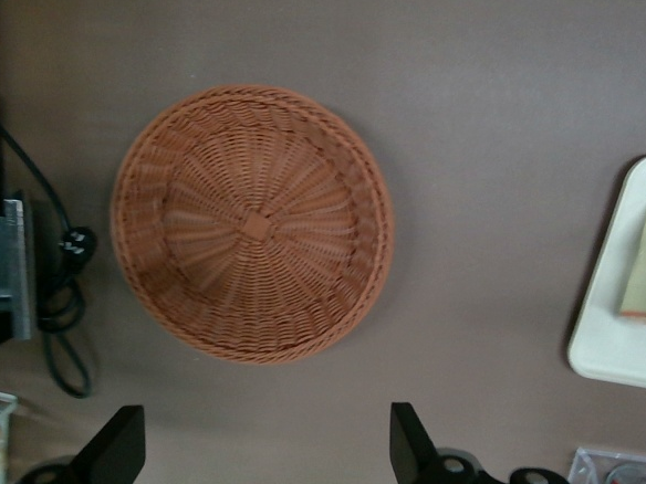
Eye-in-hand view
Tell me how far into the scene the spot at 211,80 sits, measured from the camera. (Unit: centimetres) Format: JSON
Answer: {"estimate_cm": 46.4}
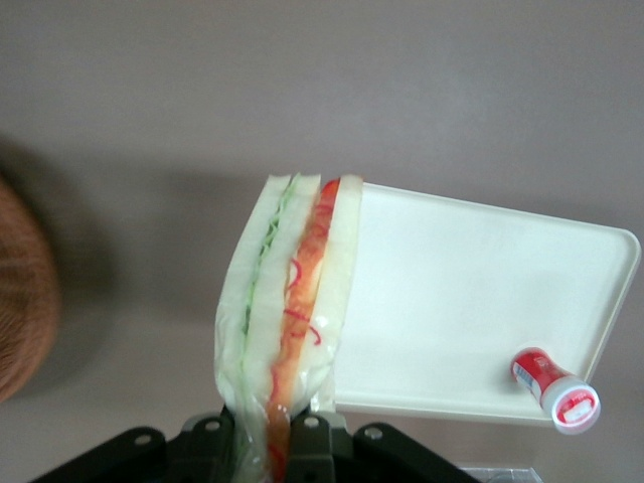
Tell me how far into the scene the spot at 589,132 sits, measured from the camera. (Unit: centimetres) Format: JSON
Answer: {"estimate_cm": 41.4}
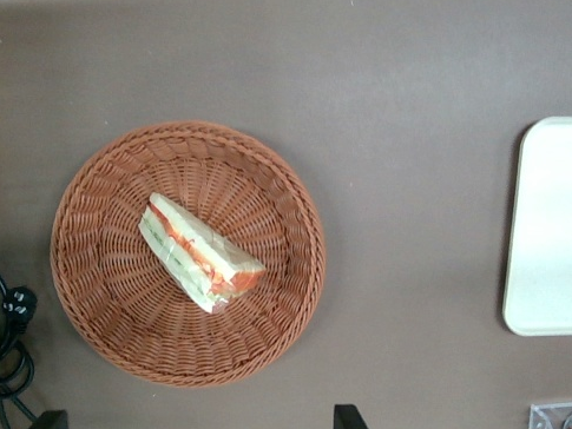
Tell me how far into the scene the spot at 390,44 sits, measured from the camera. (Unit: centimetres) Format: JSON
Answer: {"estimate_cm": 53.2}
